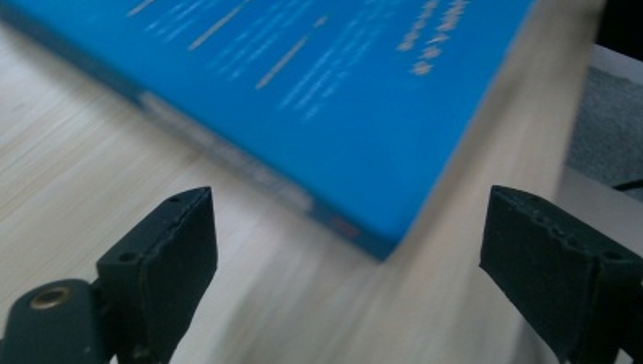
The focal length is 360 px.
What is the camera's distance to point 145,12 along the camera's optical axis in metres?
0.165

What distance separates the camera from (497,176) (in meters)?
0.175

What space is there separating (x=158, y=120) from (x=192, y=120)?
2.9 centimetres

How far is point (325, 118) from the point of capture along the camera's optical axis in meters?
0.146

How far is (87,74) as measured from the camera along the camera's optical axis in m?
0.172

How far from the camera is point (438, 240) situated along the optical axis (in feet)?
0.500

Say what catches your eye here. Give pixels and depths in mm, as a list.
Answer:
- book (296, 86): 152 mm

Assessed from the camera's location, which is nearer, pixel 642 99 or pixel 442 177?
pixel 442 177

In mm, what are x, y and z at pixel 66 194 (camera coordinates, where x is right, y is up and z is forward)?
(-103, -5, 141)

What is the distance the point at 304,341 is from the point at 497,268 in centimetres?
7.0

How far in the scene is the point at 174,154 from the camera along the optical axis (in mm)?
157

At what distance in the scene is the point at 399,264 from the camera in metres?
0.144

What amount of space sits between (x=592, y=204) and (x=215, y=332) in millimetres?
309

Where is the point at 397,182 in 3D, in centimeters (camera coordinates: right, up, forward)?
(2.9, 0.0, 13.6)

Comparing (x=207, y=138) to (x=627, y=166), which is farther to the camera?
(x=627, y=166)

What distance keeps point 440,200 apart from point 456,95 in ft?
0.154

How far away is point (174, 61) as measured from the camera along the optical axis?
15.3 centimetres

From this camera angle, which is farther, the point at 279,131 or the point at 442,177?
the point at 442,177
